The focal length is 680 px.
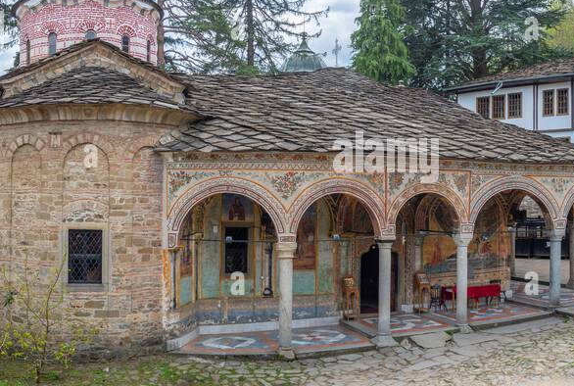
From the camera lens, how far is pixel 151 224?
44.5ft

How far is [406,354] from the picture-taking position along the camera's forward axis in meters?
13.6

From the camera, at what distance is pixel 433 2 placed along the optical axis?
34.1 meters

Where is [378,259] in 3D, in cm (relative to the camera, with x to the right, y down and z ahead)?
(234, 167, 1693)

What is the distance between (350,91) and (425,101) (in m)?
2.86

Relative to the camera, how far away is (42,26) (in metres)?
17.6

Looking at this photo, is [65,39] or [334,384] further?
[65,39]

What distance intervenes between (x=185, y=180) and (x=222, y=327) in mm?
3574

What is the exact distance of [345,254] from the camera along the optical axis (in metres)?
16.4

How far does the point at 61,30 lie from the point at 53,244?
20.8 ft

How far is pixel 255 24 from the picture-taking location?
35524 mm

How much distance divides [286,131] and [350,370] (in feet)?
16.7

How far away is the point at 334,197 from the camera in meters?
16.2

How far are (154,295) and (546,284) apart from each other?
13506mm

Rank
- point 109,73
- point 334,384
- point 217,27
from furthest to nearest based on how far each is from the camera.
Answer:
point 217,27, point 109,73, point 334,384

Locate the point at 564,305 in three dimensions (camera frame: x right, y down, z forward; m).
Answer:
(7.21, 2.92, 16.69)

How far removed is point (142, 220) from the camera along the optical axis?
44.3 feet

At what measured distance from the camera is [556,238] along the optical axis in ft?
54.2

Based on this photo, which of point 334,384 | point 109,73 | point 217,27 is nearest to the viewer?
point 334,384

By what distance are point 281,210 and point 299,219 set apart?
0.40 meters

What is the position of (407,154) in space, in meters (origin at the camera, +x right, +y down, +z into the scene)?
(2.64, -0.84, 14.41)

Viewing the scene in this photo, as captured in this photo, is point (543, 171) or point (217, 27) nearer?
point (543, 171)
